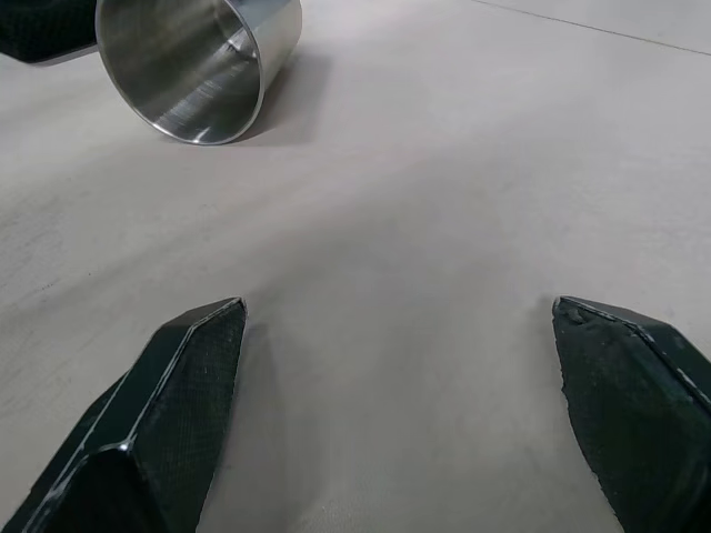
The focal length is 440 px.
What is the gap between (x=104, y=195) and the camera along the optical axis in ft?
0.488

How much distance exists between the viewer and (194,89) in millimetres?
179

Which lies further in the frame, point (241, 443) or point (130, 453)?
point (241, 443)

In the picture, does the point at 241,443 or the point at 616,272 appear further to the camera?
the point at 616,272

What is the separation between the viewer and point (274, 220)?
0.136 meters

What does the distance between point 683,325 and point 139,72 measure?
191 millimetres

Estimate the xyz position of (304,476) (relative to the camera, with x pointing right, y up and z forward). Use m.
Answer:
(-0.009, -0.040, 0.084)

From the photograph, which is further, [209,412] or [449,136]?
[449,136]

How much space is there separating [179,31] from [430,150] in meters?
0.111

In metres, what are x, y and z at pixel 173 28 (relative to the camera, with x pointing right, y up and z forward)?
(-0.070, 0.094, 0.170)

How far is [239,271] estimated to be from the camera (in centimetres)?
12.2

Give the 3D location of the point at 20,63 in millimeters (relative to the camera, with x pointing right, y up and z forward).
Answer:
(-180, 111, 236)

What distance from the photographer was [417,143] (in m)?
0.159

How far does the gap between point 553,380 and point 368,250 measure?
0.189ft

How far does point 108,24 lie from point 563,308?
0.534ft

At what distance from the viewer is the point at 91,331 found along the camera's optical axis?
11.2cm

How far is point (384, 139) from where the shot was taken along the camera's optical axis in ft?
0.532

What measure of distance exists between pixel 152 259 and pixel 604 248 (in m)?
0.129

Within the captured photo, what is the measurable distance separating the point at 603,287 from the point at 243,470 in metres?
0.097

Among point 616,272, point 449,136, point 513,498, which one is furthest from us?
point 449,136

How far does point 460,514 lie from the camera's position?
0.081 metres

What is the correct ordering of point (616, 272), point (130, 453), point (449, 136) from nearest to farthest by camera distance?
point (130, 453) < point (616, 272) < point (449, 136)

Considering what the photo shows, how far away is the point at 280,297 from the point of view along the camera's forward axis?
0.115 m
